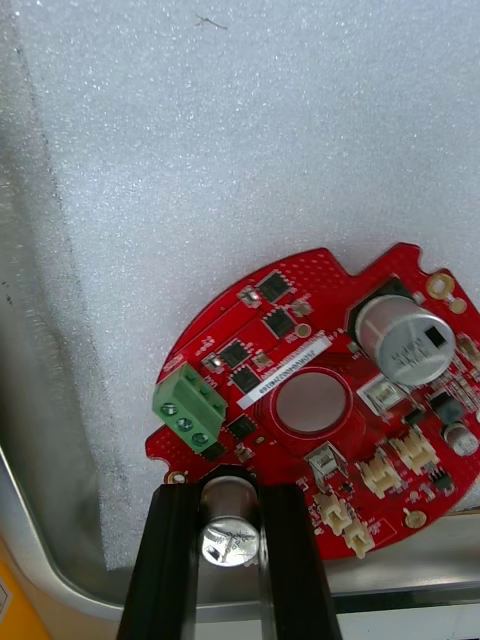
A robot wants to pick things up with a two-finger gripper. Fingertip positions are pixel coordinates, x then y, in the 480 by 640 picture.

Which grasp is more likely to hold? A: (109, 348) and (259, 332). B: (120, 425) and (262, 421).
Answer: B

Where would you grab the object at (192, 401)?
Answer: [[144, 435], [241, 367]]

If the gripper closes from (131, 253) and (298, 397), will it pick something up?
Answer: No

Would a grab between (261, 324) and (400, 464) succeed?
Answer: No

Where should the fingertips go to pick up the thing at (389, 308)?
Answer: [[340, 390], [451, 272]]

